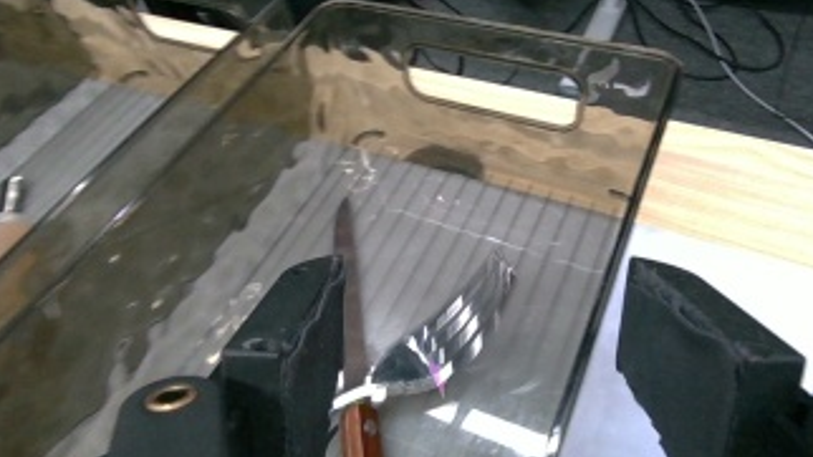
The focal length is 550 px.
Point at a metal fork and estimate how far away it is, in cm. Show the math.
Location: (458, 332)
Edge pixels: (414, 329), (453, 375)
Size in pixels = sqrt((453 - 414)**2 + (375 - 329)**2) = 60 px
Actual size ~ 2.5 cm
Distance = focal length * actual size / size in pixels = 550 * 2.5 / 60 = 22.9 cm
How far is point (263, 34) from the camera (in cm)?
24.5
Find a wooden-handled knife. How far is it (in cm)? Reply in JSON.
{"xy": [362, 455], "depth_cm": 18.8}
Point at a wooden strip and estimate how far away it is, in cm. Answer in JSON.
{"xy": [778, 205], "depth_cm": 25.6}
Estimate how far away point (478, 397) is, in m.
0.207
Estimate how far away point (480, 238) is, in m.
0.249
